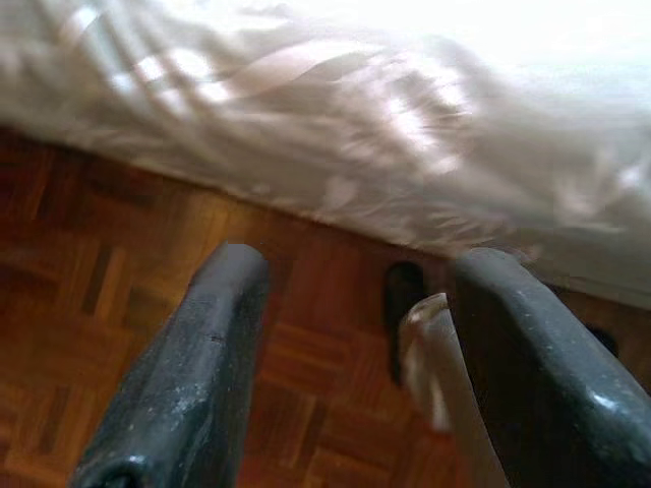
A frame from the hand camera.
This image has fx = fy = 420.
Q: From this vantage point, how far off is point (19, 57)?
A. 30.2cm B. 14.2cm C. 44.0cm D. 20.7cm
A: A.
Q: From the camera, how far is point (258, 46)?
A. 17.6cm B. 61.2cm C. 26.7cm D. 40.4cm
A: C.
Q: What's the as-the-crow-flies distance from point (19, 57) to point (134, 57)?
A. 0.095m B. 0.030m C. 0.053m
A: A.
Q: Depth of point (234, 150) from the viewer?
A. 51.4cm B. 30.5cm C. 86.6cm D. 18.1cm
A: B.
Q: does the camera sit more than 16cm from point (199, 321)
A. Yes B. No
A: B.
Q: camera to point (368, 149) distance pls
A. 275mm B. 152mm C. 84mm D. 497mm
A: A.
